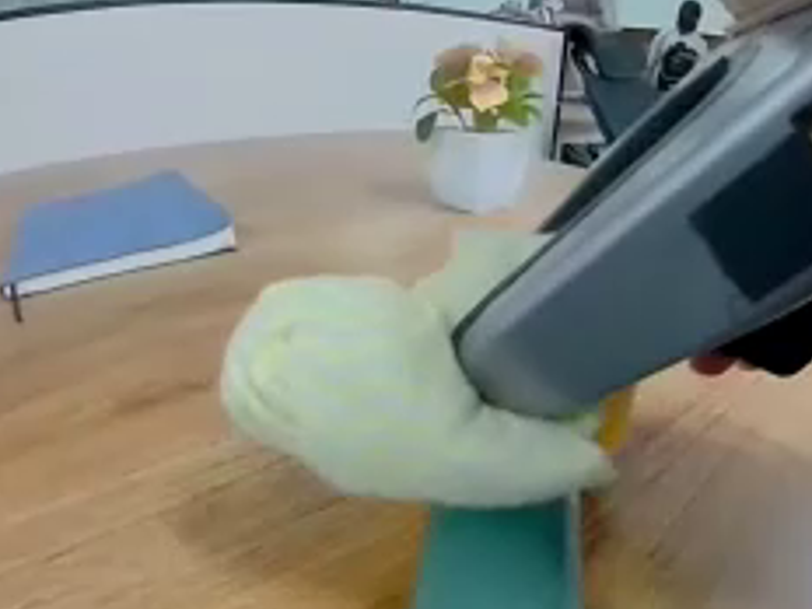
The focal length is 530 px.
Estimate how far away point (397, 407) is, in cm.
10.4
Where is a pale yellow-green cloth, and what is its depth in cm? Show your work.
Pixel: (341, 376)
Endpoints: (376, 282), (436, 501)
Size in the image = sqrt((436 - 376)^2 + (501 - 282)^2) = 227 px
Actual size: about 4.8 cm
Depth = focal length * actual size / size in the image = 530 * 4.8 / 227 = 11.2 cm
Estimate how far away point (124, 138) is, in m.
0.677
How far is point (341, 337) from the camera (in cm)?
10.4
